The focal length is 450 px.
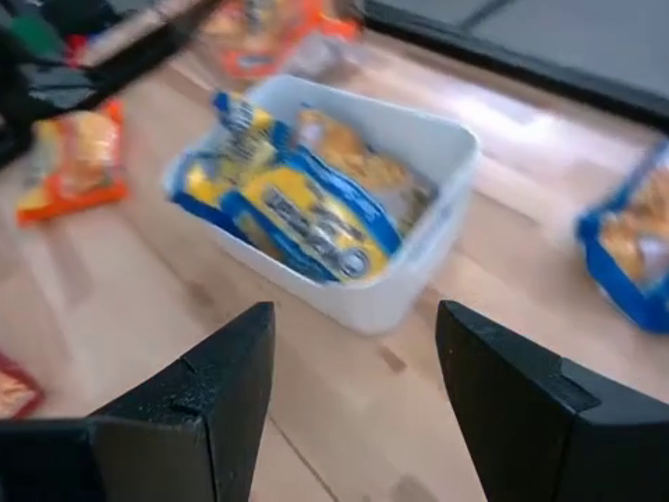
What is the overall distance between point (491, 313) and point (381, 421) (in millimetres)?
100

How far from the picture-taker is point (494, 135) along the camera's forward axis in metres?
0.390

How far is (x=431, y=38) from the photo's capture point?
47.3 centimetres

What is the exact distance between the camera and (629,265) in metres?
0.273

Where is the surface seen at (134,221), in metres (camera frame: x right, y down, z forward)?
(-0.192, -0.029, 0.432)

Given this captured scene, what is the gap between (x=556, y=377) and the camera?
7.1 cm

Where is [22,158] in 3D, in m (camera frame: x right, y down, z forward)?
(-0.384, -0.114, 0.548)

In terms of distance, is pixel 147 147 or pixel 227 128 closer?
pixel 227 128

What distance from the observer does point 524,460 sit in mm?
73

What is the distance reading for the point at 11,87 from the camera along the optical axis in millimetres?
510

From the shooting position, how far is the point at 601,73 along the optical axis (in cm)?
38.6

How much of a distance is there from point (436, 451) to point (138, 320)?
0.245m

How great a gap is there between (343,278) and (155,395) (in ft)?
0.777

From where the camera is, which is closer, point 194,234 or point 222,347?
point 222,347

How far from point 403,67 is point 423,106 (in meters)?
0.071

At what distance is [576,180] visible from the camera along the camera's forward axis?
34.4 cm

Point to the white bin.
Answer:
(417,209)

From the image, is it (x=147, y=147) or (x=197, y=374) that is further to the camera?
(x=147, y=147)
